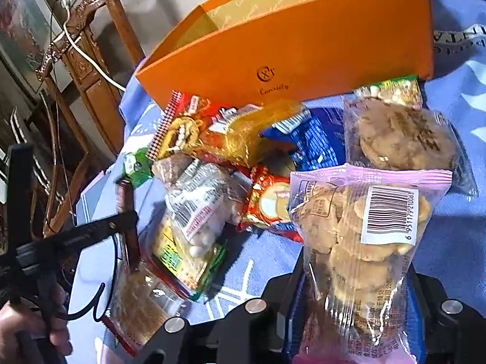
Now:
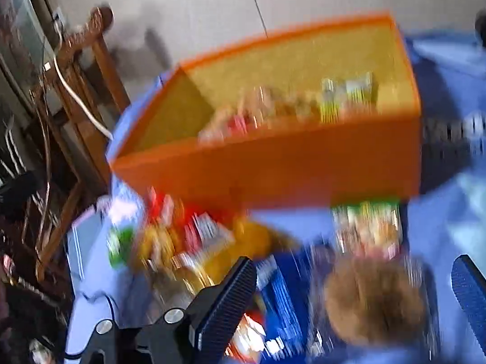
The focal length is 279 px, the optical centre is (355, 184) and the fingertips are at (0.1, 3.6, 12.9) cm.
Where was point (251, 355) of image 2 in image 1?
[279, 212]
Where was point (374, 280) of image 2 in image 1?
[404, 115]
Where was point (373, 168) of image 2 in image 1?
[392, 42]
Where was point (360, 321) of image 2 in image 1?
[396, 140]
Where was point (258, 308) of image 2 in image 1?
[286, 171]
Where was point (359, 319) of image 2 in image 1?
[395, 138]
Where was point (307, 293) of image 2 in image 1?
[341, 133]
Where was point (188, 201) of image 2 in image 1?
[213, 99]
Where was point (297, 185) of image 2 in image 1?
[322, 63]
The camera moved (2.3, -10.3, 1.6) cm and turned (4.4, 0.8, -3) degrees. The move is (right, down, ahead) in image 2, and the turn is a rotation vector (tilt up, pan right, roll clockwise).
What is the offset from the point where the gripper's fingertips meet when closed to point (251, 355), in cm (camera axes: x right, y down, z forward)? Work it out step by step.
Match in image 1: (279, 212)
Lens distortion: too large to triangulate
Depth ≈ 18.4 cm
Right of the camera ≈ -8.4 cm
Down from the camera ≈ 14.0 cm
Offset = (right, down, depth) − fingertips = (-8.4, 14.0, 18.4) − (0.1, 3.6, 12.9) = (-8.5, 10.4, 5.5) cm
Between the fingers? no
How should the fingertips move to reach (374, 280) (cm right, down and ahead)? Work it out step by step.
Match in image 1: (404, 115)
Lens distortion: small
Without the rotation = (404, 115) rotated by (-4.4, -0.8, 3) degrees = (402, 140)
Parallax in y = 140 − 280 = -140 px
Pixels from centre = 140 − 184 = -44 px
Depth = (focal length × move down − pixels from centre × move ahead) / parallax = (279 × (-10.3) − (-44) × 1.6) / (-140) = (-2873.7 − (-70.4)) / (-140) = -2803.3 / (-140) = 20.0 cm
Right of the camera ≈ 1.5 cm
Down from the camera ≈ 7.2 cm
Offset = (right, down, depth) − fingertips = (1.5, 7.2, 20.0) − (0.1, 3.6, 12.9) = (1.4, 3.6, 7.1) cm
Between the fingers? no
